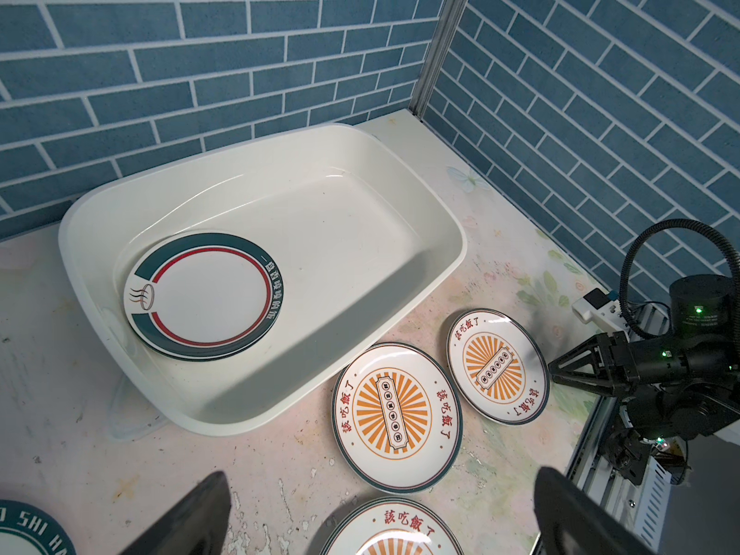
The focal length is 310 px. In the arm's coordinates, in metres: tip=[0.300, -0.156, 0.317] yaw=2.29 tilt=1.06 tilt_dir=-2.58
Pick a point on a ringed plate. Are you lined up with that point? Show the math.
Ringed plate: at (397, 405)
Going straight down, the gripper lands at: (299, 511)
Offset right in the image ≈ 0.114 m
Offset up in the image ≈ 0.114 m
Image right, in the arm's axes = (cos(yaw), sin(yaw)) = (cos(2.29), sin(2.29)) = (-0.659, 0.752)
Image up, in the arm's axes = (-sin(yaw), cos(yaw)) = (-0.752, -0.659)
Move = offset right × image right + offset up × image up = 0.114 × (-0.659, 0.752) + 0.114 × (-0.752, -0.659) = (-0.161, 0.011) m
Goal = tip + move = (0.300, -0.156) + (-0.161, 0.011) = (0.139, -0.145) m
Distance to move = √((-0.161)² + 0.011²) = 0.161 m
Lined up (within 0.02 m)? 0.161 ≥ 0.02, so no
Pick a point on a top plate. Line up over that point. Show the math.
Top plate: at (205, 286)
Going straight down, the gripper lands at: (299, 511)
Offset right in the image ≈ -0.154 m
Offset up in the image ≈ 0.232 m
Image right, in the arm's axes = (cos(yaw), sin(yaw)) = (cos(2.29), sin(2.29)) = (-0.659, 0.752)
Image up, in the arm's axes = (-sin(yaw), cos(yaw)) = (-0.752, -0.659)
Move = offset right × image right + offset up × image up = -0.154 × (-0.659, 0.752) + 0.232 × (-0.752, -0.659) = (-0.073, -0.269) m
Goal = tip + move = (0.300, -0.156) + (-0.073, -0.269) = (0.227, -0.425) m
Distance to move = √((-0.073)² + (-0.269)²) = 0.279 m
Lined up before the move (within 0.02 m)? 0.279 ≥ 0.02, so no
